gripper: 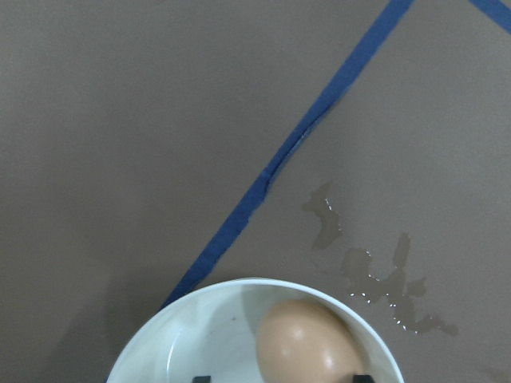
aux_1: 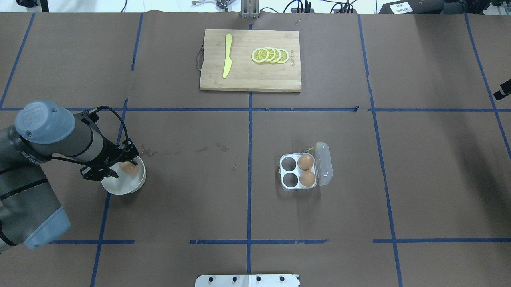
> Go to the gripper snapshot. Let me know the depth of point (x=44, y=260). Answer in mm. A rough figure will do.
190 mm from the camera.
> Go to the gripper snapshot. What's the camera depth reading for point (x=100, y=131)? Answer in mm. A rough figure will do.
About 188 mm from the camera.
